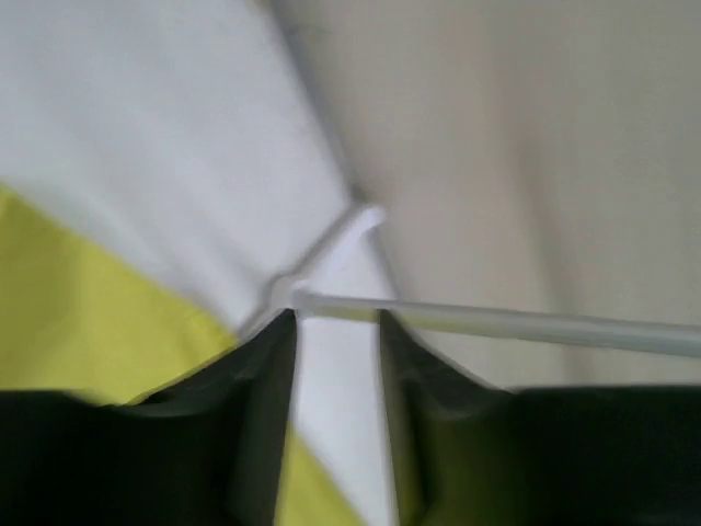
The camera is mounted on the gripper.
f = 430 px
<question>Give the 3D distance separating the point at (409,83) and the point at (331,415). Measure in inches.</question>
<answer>Roughly 15.9 inches.</answer>
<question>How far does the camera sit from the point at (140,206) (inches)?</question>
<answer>The depth is 14.1 inches.</answer>
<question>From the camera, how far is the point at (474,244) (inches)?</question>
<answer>21.6 inches, roughly.</answer>
